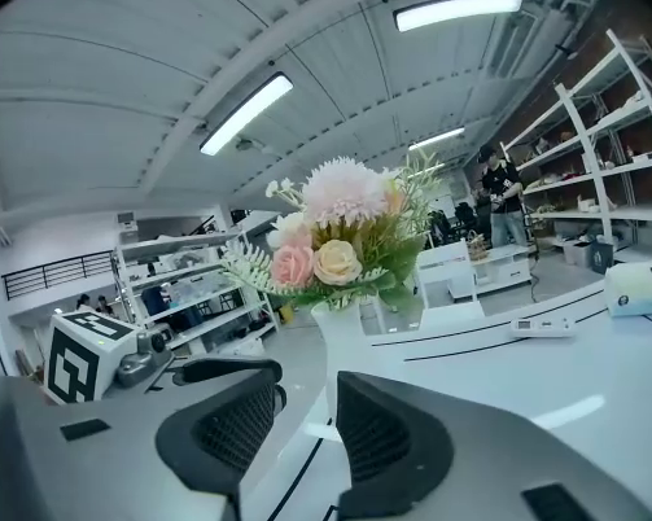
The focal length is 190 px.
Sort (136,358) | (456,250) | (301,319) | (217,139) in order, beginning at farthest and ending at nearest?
(301,319)
(217,139)
(456,250)
(136,358)

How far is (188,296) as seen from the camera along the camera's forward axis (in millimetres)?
2137

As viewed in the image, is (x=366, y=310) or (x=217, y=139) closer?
(x=217, y=139)

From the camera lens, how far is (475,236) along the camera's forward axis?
2024mm

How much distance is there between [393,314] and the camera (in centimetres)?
241.4

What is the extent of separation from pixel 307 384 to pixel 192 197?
351.2cm

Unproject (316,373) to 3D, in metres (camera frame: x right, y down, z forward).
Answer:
(-0.073, 1.116, 1.749)

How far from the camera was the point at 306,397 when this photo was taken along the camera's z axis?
1.45 m

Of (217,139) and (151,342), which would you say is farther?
(217,139)

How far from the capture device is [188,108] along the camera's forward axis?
1.41 m

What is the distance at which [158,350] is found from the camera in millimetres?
130

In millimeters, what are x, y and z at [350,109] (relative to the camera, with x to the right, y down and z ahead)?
(401, -2230, 2546)

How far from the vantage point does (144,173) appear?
1908 mm

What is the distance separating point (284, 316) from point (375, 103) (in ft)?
12.94

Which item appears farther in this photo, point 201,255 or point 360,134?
point 360,134

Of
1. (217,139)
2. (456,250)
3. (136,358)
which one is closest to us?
(136,358)

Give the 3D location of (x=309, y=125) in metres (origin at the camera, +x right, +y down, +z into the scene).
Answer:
(-0.214, -2.025, 2.634)

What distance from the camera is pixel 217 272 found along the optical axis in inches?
100.05

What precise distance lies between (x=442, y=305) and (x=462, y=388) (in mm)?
2250

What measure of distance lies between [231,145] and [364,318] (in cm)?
304.3

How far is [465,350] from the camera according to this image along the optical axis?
32.8cm

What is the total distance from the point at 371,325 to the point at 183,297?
2441 millimetres

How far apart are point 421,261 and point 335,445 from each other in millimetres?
1322
